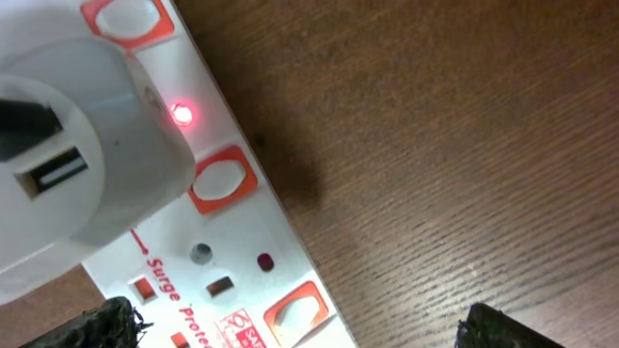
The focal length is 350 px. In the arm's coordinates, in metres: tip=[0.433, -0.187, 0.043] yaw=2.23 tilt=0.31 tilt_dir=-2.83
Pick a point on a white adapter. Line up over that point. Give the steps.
White adapter: at (54, 199)
Spot straight below the gripper: (294, 282)
Error right in the picture: about -0.056 m
Error up in the picture: about 0.034 m
Picture right, in the arm's axes = (cos(yaw), sin(yaw)) = (cos(2.23), sin(2.23)) = (-0.612, 0.790)
Picture up, in the arm's axes = (-sin(yaw), cos(yaw)) = (-0.790, -0.612)
Move = error right * picture right + error up * picture up = -0.056 * (-0.612, 0.790) + 0.034 * (-0.790, -0.612) = (0.007, -0.065) m
Goal = tip + move = (0.433, -0.187) + (0.007, -0.065) = (0.440, -0.252) m
Length of the move = sqrt(0.007^2 + (-0.065)^2) = 0.065 m
Lined up already (within 0.02 m)? 0.065 >= 0.02, so no
